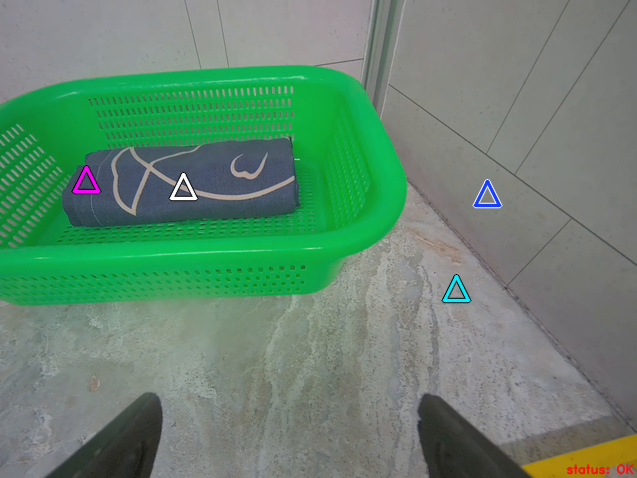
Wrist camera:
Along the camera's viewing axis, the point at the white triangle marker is 265 millimetres out.
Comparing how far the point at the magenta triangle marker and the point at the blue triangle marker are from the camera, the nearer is the point at the magenta triangle marker.
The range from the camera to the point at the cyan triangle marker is 247 millimetres.
